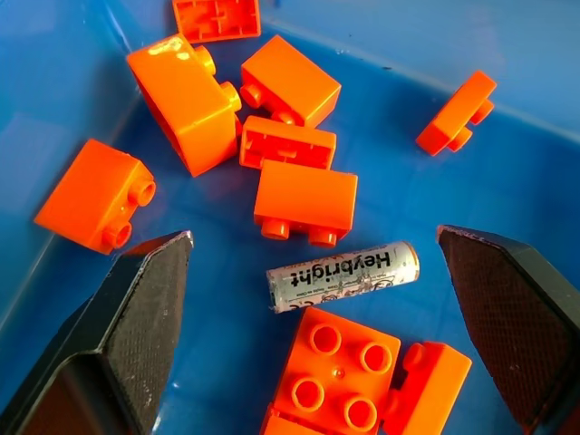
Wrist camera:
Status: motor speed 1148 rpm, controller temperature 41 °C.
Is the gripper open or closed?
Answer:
It is open.
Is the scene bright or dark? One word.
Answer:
Bright
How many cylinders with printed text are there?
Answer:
There is one cylinder with printed text.
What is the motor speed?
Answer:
The motor speed is 1148 rpm.
Depth to the battery at (x=343, y=275), please. In centimetres, please.
Answer:
11.2 cm
